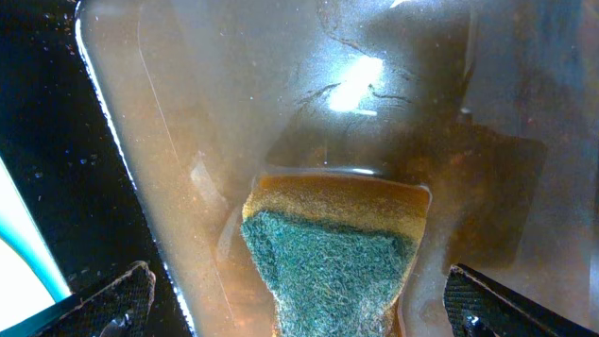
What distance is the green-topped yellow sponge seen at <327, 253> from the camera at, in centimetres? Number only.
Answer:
8.5
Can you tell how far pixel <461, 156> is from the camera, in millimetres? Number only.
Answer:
91
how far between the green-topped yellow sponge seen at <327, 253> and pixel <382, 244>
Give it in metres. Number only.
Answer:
0.015
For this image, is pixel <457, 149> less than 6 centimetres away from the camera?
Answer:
No.
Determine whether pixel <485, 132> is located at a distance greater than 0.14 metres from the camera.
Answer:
No.
